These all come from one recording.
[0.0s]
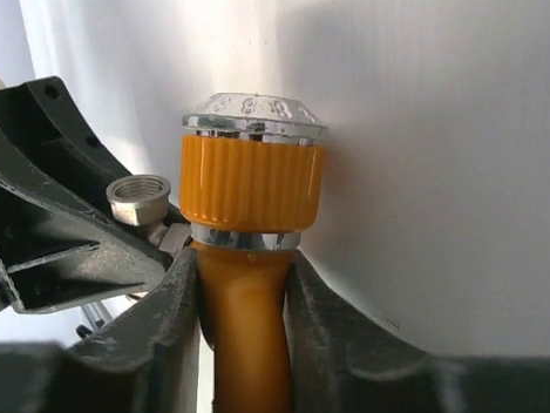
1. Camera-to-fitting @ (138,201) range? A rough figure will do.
roughly 0.18 metres
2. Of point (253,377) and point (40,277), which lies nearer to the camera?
point (253,377)
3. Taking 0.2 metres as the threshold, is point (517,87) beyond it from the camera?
no
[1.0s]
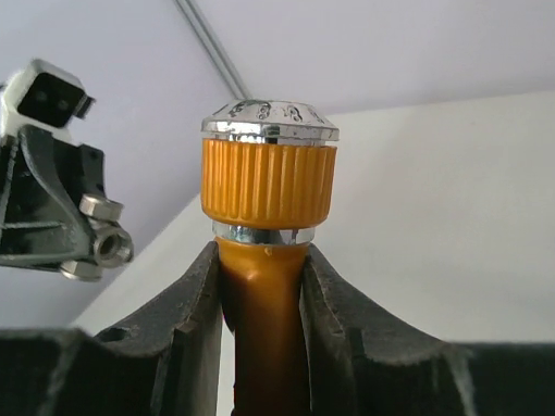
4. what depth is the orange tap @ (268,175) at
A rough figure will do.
roughly 0.10 metres
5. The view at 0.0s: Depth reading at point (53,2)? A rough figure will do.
roughly 0.42 metres
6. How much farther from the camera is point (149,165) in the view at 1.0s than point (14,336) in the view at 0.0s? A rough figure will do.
0.17 metres
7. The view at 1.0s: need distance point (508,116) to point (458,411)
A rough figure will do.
roughly 0.64 metres
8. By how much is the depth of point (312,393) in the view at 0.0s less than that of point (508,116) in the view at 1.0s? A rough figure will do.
0.50 metres
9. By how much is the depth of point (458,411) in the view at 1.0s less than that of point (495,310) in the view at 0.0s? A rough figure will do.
0.06 metres
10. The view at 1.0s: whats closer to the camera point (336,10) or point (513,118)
point (513,118)
